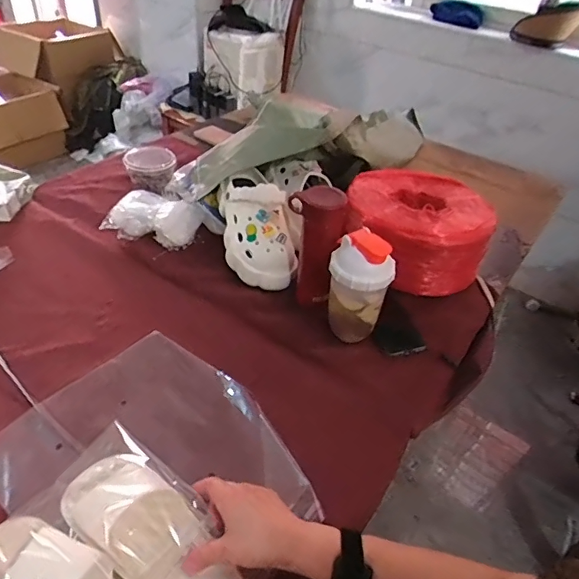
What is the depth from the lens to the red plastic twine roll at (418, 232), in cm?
93.8
